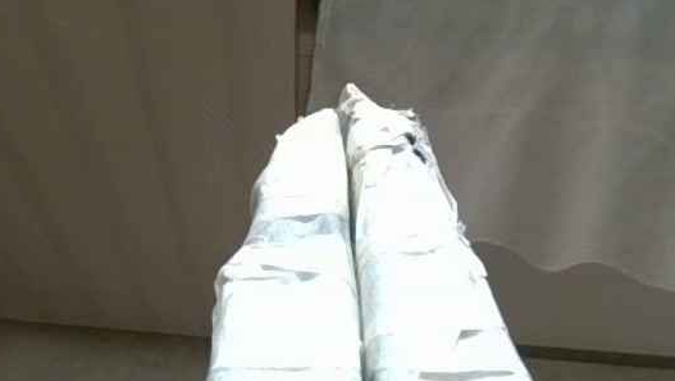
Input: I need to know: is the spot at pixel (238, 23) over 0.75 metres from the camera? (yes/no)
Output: No.
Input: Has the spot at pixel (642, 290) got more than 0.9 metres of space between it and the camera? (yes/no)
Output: No.
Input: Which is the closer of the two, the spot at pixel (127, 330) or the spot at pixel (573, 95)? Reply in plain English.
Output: Of the spot at pixel (127, 330) and the spot at pixel (573, 95), nearest the camera position is the spot at pixel (573, 95).
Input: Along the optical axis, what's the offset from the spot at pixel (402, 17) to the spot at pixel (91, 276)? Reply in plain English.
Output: From the camera, the spot at pixel (91, 276) is more distant than the spot at pixel (402, 17) by 0.236 metres.
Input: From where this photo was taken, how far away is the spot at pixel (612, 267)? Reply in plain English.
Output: The distance from the camera to the spot at pixel (612, 267) is 0.534 metres.
